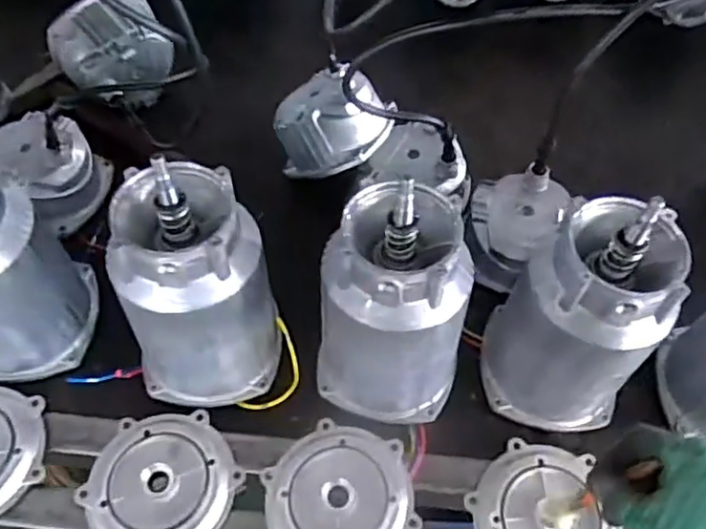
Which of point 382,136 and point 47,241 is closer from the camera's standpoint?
point 47,241

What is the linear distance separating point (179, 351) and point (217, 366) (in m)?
0.038

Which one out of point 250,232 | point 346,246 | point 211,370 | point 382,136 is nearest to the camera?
point 346,246

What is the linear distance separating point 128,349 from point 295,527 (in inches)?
9.29

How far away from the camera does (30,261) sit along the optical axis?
0.539m

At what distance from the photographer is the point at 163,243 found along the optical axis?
513mm

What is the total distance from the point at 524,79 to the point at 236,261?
1.756ft

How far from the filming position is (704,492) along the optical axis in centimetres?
38.5

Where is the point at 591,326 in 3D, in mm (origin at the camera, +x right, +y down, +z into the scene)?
(179, 46, 481)

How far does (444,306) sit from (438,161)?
26.1 cm

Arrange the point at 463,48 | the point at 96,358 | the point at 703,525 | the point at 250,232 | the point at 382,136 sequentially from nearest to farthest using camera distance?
the point at 703,525 → the point at 250,232 → the point at 96,358 → the point at 382,136 → the point at 463,48

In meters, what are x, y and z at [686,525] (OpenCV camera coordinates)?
(0.199, 0.156, 0.382)

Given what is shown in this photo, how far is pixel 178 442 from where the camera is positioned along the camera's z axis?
23.12 inches

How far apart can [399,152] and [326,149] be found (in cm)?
8.1

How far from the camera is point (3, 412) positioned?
607mm

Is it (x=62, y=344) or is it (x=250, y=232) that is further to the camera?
(x=62, y=344)

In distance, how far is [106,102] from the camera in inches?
30.11

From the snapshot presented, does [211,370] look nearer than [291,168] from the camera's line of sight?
Yes

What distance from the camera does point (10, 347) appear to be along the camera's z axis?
592mm

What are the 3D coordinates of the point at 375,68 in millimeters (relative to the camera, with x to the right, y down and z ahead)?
(30, -258, 855)

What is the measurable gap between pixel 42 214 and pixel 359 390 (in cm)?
39.7

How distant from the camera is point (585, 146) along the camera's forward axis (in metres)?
0.838

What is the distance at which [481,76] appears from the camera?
2.845ft
